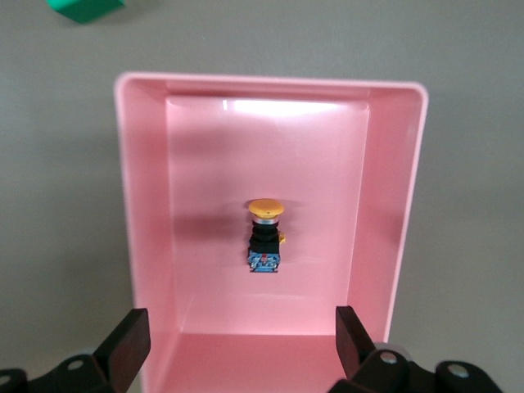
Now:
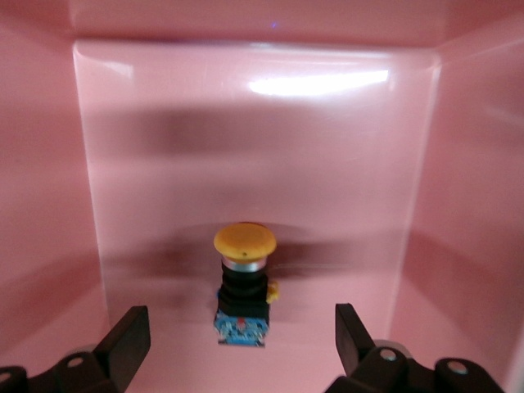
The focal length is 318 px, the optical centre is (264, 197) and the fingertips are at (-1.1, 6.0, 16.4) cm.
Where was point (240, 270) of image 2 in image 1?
[264, 223]
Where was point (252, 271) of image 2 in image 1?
[271, 224]
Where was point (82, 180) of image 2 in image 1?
[167, 173]
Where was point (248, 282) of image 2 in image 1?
[269, 230]
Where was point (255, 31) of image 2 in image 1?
[269, 91]
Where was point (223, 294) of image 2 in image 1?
[253, 240]
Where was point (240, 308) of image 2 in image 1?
[263, 247]
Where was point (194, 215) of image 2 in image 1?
[233, 194]
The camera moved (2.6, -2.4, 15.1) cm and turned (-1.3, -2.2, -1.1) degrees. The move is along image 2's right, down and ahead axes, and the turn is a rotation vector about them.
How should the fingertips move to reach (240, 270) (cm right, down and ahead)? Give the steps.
Match in image 1: (264, 223)
Lens distortion: small
With the camera's turn undone = (264, 223) rotated by (1.3, 2.2, 1.1) degrees = (276, 216)
Disparity in y = 216 - 270 = -54 px
Pixels from centre = 216 - 197 = 19 px
Depth = (focal length · move down - pixels from centre · move ahead) / disparity = (318 · (-2.4) - 19 · 15.1) / (-54) = (-763.2 - 286.9) / (-54) = -1050.1 / (-54) = 19.4 cm
Right of the camera = (x - centre x) · depth / focal length = (240 - 264) · 19.4 / 318 = -1.5 cm
Down from the camera = (y - centre y) · depth / focal length = (270 - 197) · 19.4 / 318 = 4.5 cm
Offset = (right, down, depth) - fingertips = (-1.5, 4.5, 19.4) - (-1.1, 6.0, 16.4) = (-0.4, -1.5, 3.0) cm
Between the fingers? no
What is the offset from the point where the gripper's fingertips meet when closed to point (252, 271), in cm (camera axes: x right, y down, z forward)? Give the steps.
Match in image 1: (271, 224)
Lens distortion: small
With the camera's turn undone = (271, 224) rotated by (1.3, 2.2, 1.1) degrees = (283, 217)
Disparity in y = 217 - 271 = -54 px
Pixels from centre = 217 - 197 = 20 px
Depth = (focal length · move down - pixels from centre · move ahead) / disparity = (318 · (-2.4) - 20 · 15.1) / (-54) = (-763.2 - 302) / (-54) = -1065.2 / (-54) = 19.7 cm
Right of the camera = (x - centre x) · depth / focal length = (252 - 264) · 19.7 / 318 = -0.7 cm
Down from the camera = (y - centre y) · depth / focal length = (271 - 197) · 19.7 / 318 = 4.6 cm
Offset = (right, down, depth) - fingertips = (-0.7, 4.6, 19.7) - (-1.1, 6.0, 16.4) = (0.4, -1.4, 3.3) cm
Between the fingers? no
